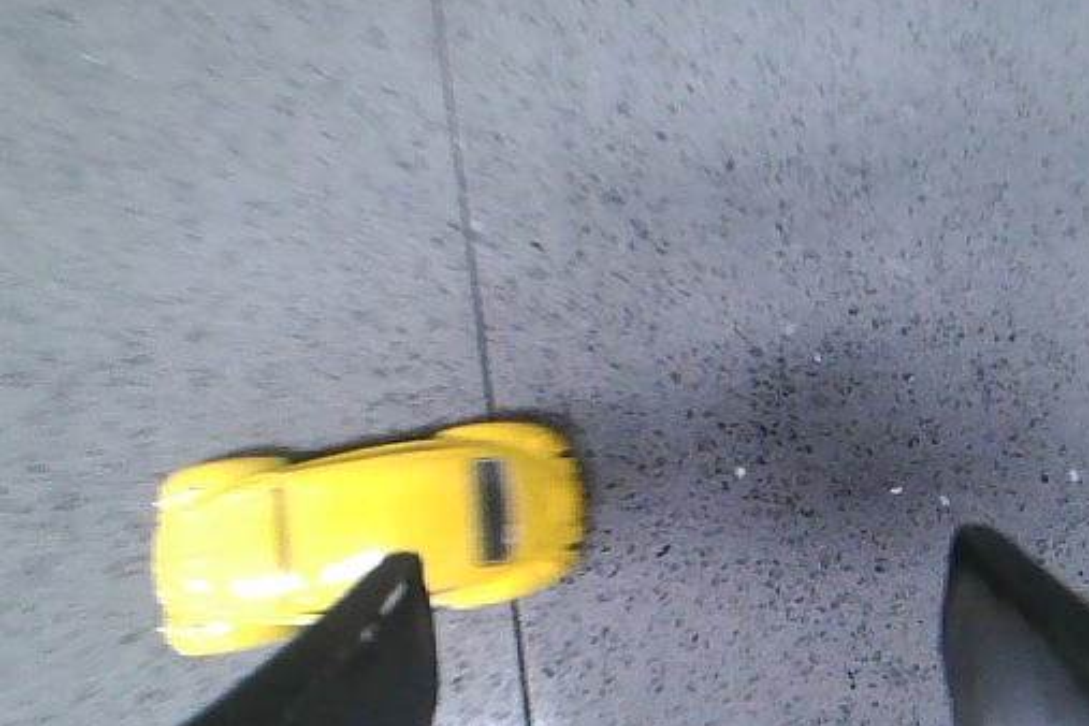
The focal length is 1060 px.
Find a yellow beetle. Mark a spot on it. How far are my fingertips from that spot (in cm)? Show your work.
Where the fingertips would meet: pixel (707, 621), depth: about 11.7 cm
Yellow beetle: pixel (265, 538), depth: about 26.0 cm
Forward = object depth - fingertip depth = 26.0 - 11.7 = 14.3 cm
Right of the fingertips: about -10.4 cm
Down from the fingertips: about 1.8 cm
Total distance = sqrt(forward^2 + right^2 + down^2) = sqrt(14.3^2 + (-10.4)^2 + 1.8^2) = 17.8 cm
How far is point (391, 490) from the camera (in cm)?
26.6
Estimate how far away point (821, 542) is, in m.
0.30
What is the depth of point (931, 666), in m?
0.29
